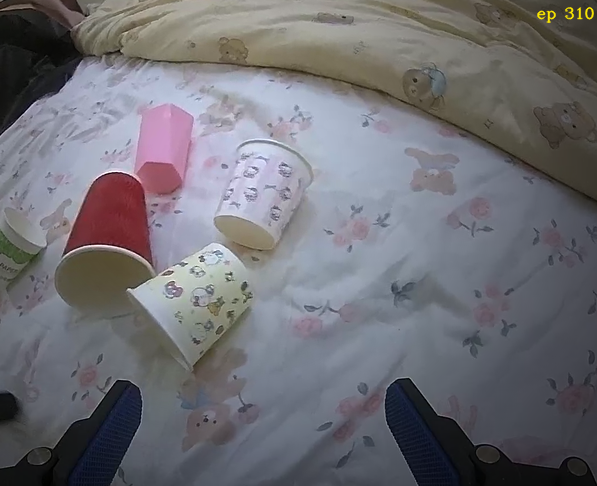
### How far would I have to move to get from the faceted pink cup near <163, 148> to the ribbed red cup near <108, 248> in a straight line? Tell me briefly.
I'd say 155 millimeters.

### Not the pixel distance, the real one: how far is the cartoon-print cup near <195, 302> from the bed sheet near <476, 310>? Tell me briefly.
Around 192 millimeters.

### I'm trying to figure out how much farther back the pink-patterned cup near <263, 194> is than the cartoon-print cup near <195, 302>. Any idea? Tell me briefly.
The pink-patterned cup near <263, 194> sits 53 millimeters further back.

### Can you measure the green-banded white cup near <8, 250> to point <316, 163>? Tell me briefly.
I'd say 343 millimeters.

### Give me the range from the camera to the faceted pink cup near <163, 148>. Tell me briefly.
Looks like 338 millimeters.

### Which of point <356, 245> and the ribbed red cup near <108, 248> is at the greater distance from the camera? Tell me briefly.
Point <356, 245> is farther.

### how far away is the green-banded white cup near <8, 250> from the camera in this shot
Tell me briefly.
Roughly 286 millimeters.

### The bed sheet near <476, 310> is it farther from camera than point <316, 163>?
No.

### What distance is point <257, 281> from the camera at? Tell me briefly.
Close to 274 millimeters.

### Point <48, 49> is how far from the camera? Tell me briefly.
About 810 millimeters from the camera.

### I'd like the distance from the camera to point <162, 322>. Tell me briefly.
It's roughly 192 millimeters from the lens.

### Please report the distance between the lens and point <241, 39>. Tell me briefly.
Looks like 441 millimeters.

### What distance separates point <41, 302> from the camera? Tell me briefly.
I'd estimate 293 millimeters.

